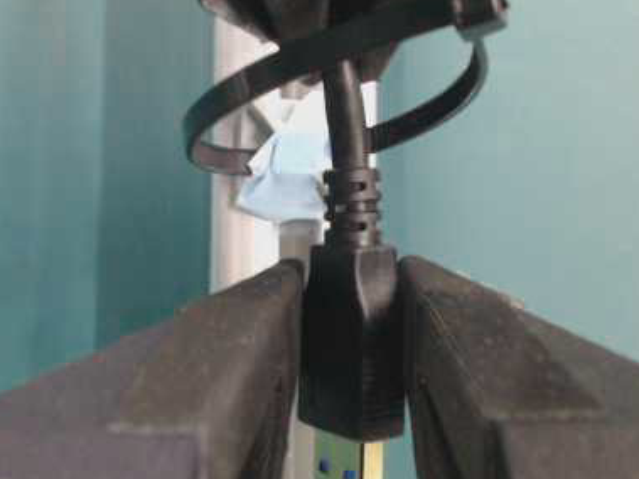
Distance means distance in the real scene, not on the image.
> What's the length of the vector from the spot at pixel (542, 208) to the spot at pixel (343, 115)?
85mm.
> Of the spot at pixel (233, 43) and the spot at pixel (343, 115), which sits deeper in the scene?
The spot at pixel (233, 43).
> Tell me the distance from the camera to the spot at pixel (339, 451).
155mm.
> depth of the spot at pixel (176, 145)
219mm.
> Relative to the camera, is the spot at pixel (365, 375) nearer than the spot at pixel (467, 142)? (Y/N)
Y.
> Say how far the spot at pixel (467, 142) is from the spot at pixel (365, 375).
93mm.
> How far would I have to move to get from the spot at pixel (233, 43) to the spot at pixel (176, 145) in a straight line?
31mm.
